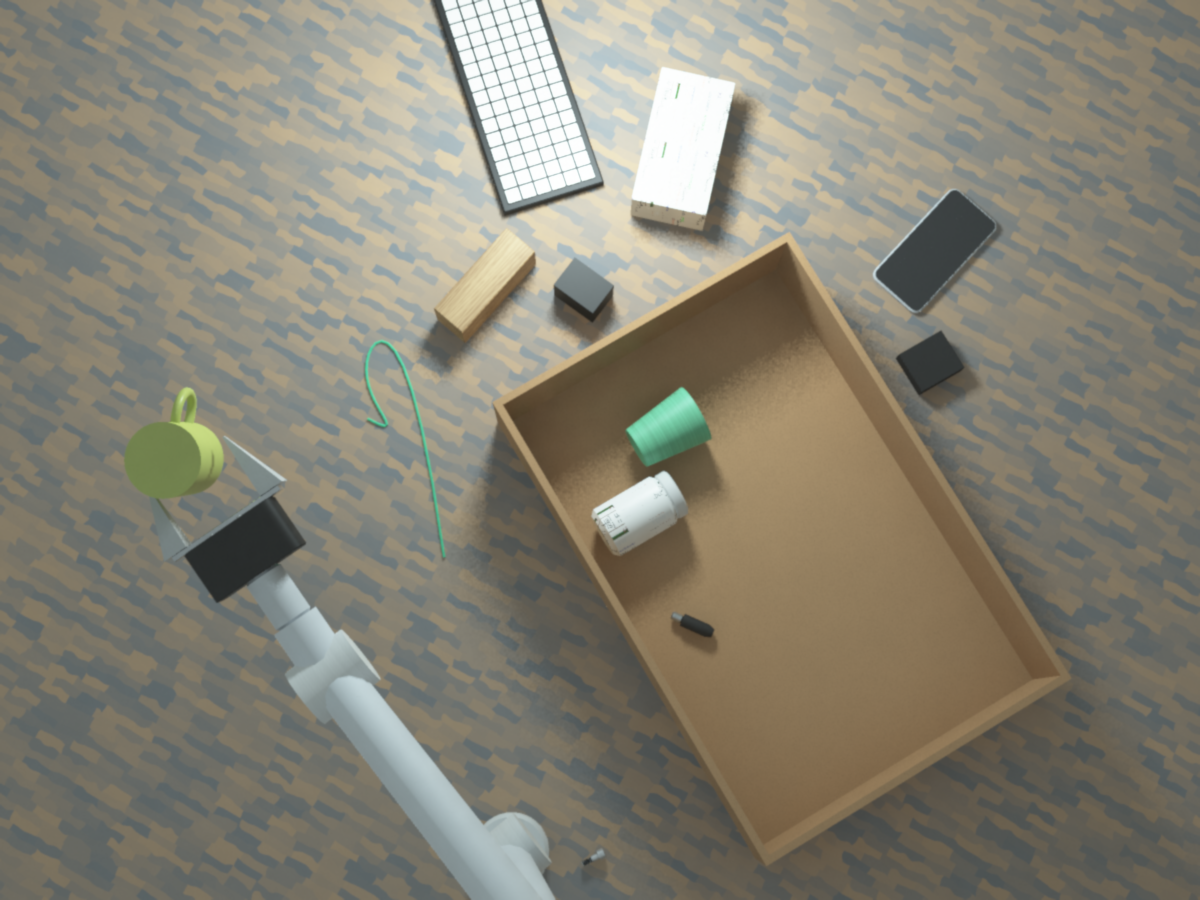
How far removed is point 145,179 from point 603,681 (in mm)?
840

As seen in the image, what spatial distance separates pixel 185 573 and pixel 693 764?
0.64 meters

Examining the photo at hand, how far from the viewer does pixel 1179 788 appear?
1.96 metres

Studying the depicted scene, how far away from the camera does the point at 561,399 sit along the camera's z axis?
6.664 ft

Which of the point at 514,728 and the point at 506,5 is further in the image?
the point at 506,5

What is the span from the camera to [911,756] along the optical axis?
1.94m

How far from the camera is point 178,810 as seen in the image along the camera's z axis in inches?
76.58

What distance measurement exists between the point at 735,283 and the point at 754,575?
35.1 centimetres

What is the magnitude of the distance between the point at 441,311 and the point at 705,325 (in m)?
0.32

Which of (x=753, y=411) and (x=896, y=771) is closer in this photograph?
(x=896, y=771)

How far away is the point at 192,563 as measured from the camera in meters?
1.72

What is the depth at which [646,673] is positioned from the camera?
196.8 centimetres

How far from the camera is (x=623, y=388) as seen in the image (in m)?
2.03

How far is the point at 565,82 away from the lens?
2090 mm

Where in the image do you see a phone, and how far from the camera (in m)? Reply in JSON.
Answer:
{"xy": [934, 251], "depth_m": 2.063}

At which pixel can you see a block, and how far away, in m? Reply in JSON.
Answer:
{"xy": [583, 290], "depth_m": 2.008}

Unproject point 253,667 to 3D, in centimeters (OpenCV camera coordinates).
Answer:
(-41.0, 25.7, 197.4)

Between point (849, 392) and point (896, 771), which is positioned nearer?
point (896, 771)

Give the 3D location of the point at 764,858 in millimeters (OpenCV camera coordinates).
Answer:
(180, 447, 1826)
